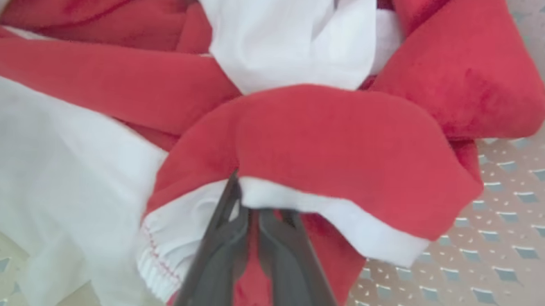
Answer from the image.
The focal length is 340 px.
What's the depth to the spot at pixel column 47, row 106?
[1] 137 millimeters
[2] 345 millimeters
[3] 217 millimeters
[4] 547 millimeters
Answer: [1]
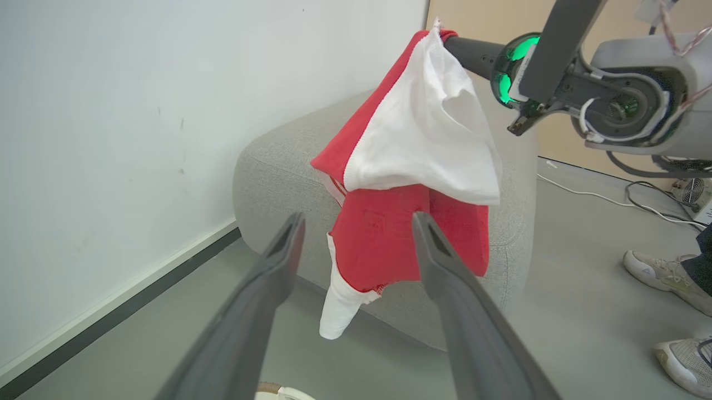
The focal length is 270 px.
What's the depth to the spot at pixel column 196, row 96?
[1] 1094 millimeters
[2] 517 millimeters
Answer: [2]
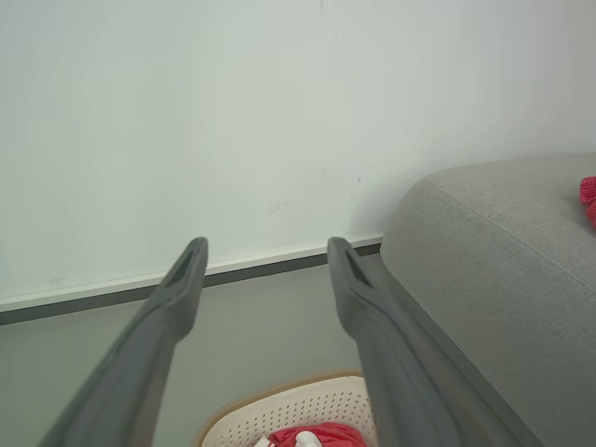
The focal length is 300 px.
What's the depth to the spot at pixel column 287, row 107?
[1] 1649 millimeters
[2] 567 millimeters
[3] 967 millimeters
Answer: [2]
